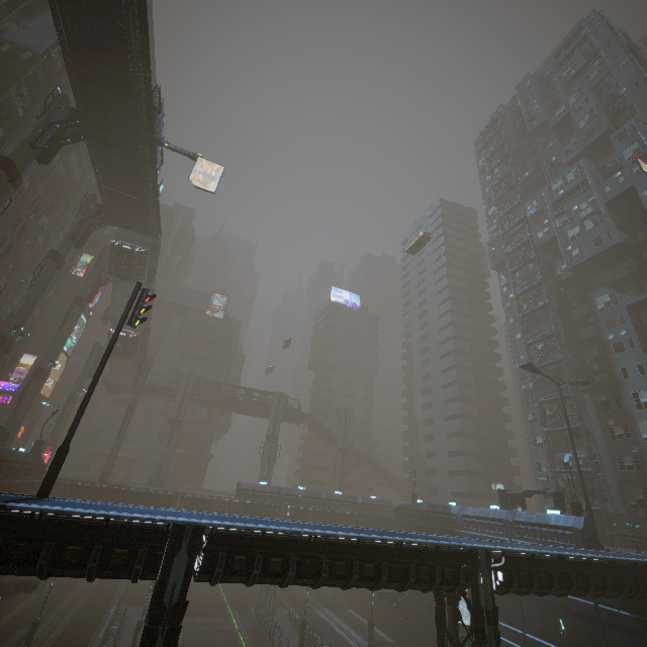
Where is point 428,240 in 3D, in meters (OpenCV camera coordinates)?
(14.63, -11.66, 45.22)

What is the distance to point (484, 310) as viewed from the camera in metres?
71.2

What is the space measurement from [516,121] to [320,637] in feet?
279

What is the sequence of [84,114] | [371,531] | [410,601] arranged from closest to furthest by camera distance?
[371,531]
[84,114]
[410,601]

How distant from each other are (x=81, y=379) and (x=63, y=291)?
14601 millimetres

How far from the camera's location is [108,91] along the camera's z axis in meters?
24.2

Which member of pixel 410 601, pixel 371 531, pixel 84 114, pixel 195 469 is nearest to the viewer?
pixel 371 531

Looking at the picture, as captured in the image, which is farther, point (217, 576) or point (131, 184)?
point (131, 184)

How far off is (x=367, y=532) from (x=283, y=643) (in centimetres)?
2619

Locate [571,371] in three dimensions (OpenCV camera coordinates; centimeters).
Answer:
(3038, 588, 3959)

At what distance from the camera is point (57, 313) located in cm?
4828

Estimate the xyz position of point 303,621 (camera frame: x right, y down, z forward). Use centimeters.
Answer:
(-194, 2935, 3189)

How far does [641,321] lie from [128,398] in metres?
83.3

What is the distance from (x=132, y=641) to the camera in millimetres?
26859

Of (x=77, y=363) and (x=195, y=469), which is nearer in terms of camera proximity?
(x=195, y=469)

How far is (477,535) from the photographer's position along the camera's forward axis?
30438 millimetres

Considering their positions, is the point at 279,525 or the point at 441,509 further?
the point at 441,509

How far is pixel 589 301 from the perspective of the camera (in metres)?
40.6

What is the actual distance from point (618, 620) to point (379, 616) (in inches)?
1152

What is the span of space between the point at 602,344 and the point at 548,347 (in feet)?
18.2

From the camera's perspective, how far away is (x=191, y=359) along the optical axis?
72.2 meters

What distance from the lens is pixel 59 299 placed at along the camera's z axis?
49.2 metres

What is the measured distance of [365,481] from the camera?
7450 centimetres
